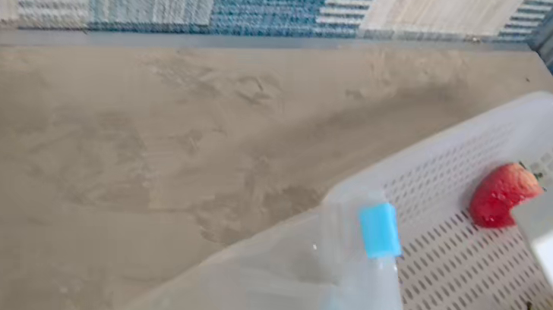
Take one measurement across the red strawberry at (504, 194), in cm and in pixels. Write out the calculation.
Physical size ≈ 7.2 cm
Edges: (478, 225), (527, 169)
Size in the image = √((527 - 478)² + (225 - 169)²) = 74 px
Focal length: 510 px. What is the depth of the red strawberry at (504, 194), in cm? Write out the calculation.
Depth = focal length · physical size / size in the image = 510 · 7.2 / 74 = 49.6 cm
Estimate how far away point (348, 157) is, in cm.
53.5
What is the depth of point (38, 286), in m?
0.368
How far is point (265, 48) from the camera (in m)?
0.595
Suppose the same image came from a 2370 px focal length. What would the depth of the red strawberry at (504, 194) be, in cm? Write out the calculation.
Depth = focal length · physical size / size in the image = 2370 · 7.2 / 74 = 230.6 cm
